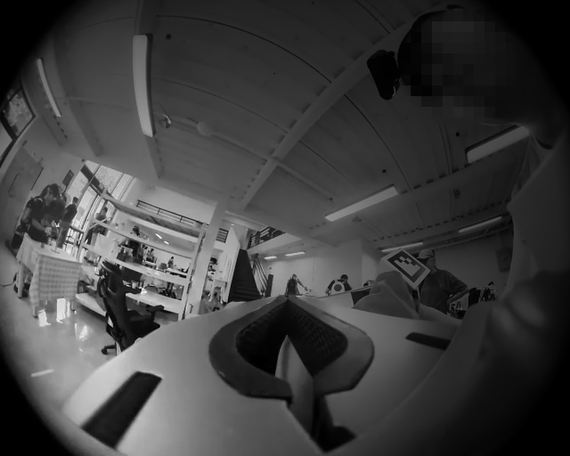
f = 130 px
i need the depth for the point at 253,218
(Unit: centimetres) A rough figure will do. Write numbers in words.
two hundred eighty-six centimetres
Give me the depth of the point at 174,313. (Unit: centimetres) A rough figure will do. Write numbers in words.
one hundred thirty-nine centimetres
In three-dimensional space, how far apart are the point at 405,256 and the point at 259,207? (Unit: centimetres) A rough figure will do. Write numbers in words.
two hundred eighty-nine centimetres
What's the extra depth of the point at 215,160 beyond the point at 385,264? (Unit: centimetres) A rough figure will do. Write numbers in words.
one hundred sixty-one centimetres
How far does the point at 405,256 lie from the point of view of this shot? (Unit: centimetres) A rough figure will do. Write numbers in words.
eighteen centimetres
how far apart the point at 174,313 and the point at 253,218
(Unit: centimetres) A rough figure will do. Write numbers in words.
two hundred twenty-two centimetres
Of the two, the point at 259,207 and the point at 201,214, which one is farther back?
the point at 201,214
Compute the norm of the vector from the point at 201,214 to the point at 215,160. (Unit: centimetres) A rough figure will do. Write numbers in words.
three hundred twenty-seven centimetres
